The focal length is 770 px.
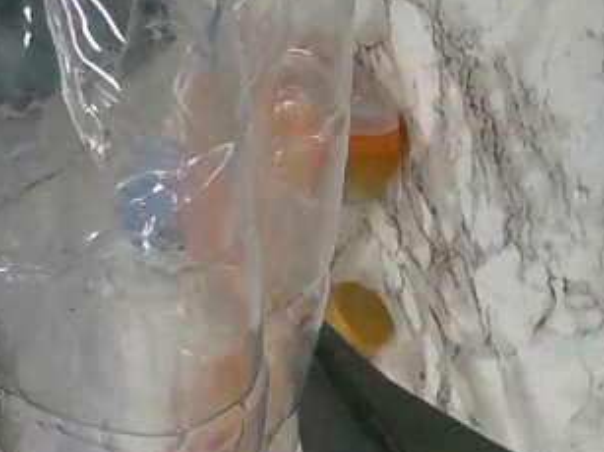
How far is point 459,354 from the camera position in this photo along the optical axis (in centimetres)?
39.0

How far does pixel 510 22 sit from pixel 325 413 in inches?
11.14

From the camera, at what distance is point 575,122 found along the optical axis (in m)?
0.337

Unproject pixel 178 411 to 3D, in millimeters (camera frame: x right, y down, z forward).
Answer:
(-21, 31, 126)

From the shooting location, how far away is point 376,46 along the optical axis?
419 mm

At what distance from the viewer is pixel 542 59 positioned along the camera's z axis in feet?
1.134

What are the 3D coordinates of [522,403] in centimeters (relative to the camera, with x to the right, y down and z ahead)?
(9.8, 8.0, 36.4)

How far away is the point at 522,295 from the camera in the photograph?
360 mm

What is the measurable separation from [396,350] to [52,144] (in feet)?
1.086

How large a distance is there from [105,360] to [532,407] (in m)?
0.280

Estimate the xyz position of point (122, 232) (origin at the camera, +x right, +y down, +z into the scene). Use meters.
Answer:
(-0.028, 0.001, 0.117)

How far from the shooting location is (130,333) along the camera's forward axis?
4.74 inches

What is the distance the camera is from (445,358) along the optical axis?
1.301 feet

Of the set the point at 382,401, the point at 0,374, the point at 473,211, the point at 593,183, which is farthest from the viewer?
the point at 473,211

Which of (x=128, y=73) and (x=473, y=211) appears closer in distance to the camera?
(x=128, y=73)

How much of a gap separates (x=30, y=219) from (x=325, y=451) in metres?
0.057

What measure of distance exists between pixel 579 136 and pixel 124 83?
26.3cm

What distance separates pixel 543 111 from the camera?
34.7 centimetres

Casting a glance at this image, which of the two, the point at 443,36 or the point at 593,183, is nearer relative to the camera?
the point at 593,183

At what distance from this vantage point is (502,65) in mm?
361

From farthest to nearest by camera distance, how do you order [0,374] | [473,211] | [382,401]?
1. [473,211]
2. [0,374]
3. [382,401]

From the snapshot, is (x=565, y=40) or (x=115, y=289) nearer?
(x=115, y=289)

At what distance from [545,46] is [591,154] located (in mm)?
51
